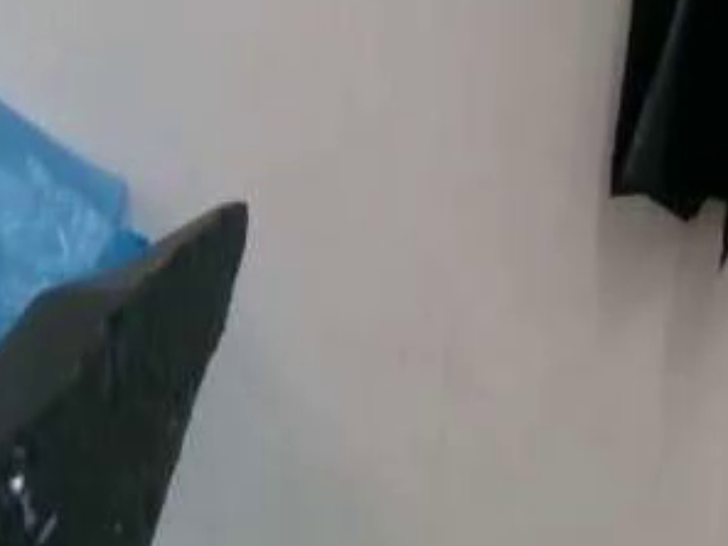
<question>Now find how far point (684, 493) is from point (158, 102). I need it in mm.</question>
<answer>422</answer>
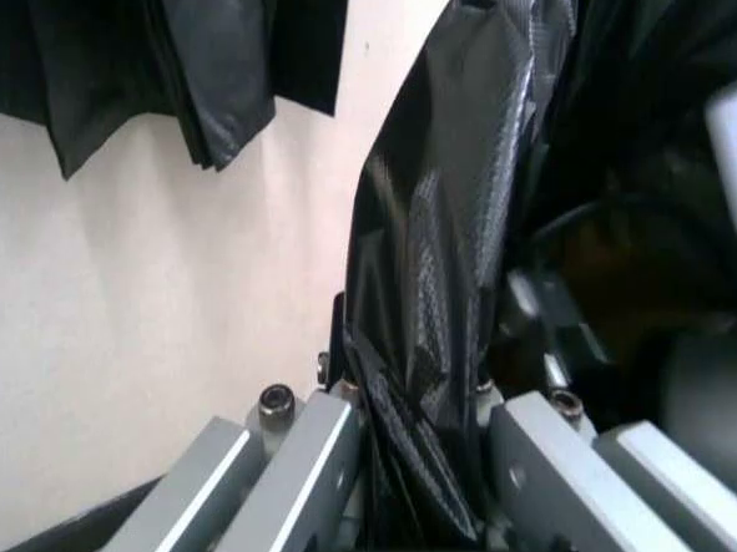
<question>Now find how far point (540, 490) is from point (101, 90). I need it in mm.</question>
<answer>317</answer>
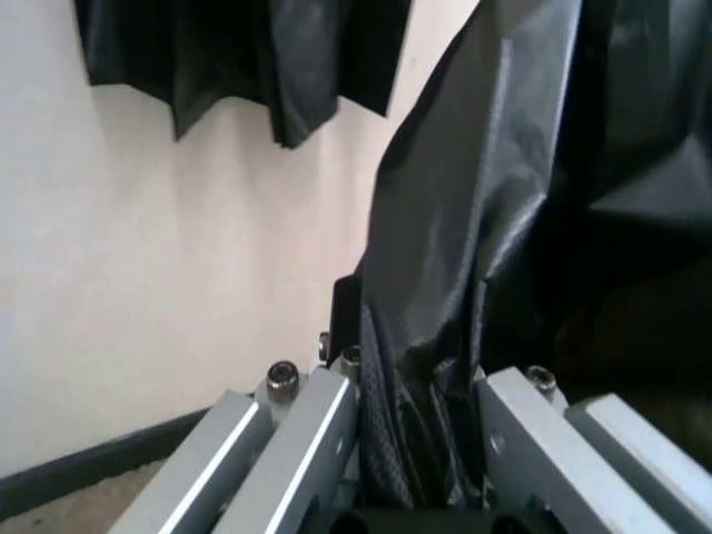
<question>Now find how far point (356, 402) is from point (223, 209). I need it in mm.</question>
<answer>357</answer>
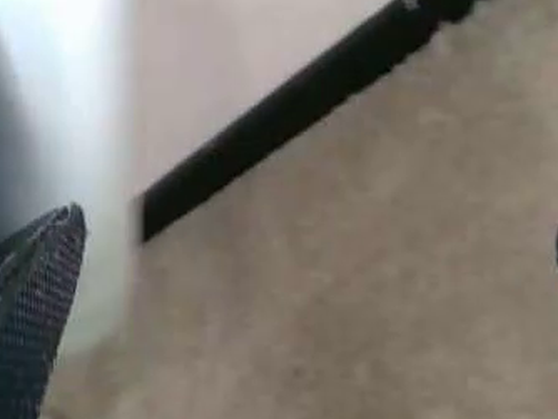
<question>Now find how far point (164, 20) is from point (333, 35). I need it in mm.</question>
<answer>158</answer>
